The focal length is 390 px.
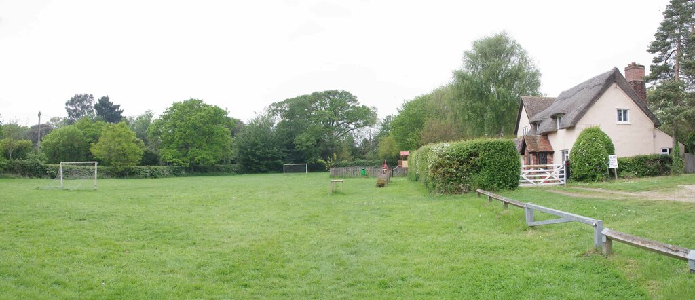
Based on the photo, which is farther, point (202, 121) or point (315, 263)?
point (202, 121)

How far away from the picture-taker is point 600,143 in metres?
22.8

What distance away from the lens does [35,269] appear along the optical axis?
22.5 feet

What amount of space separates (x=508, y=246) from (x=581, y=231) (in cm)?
184

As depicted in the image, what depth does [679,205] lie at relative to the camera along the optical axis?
1148 centimetres

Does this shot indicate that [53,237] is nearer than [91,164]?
Yes

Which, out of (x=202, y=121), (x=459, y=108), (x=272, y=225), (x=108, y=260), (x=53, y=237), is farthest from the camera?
(x=202, y=121)

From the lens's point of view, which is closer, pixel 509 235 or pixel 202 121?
pixel 509 235

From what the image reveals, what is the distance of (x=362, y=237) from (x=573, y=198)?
8984 mm

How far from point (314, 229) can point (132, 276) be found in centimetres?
541

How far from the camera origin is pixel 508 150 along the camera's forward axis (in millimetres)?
18094

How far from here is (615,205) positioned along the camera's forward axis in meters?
12.0

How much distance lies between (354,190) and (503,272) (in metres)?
18.1

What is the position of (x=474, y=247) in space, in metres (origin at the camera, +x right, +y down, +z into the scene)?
(2.75, 2.11, 8.52)

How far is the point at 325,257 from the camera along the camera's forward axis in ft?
27.5

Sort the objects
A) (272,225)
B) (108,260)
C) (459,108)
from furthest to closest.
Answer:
(459,108)
(272,225)
(108,260)

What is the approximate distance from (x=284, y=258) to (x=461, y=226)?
5078 mm

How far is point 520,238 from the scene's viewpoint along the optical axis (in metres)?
8.90

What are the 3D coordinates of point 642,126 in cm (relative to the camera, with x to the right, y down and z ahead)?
(2003, -159, 2677)

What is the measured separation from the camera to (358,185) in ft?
95.6

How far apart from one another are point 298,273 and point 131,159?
4810 cm

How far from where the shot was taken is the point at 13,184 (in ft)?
95.2

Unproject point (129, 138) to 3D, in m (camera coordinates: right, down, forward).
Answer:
(-27.26, -1.40, 49.22)
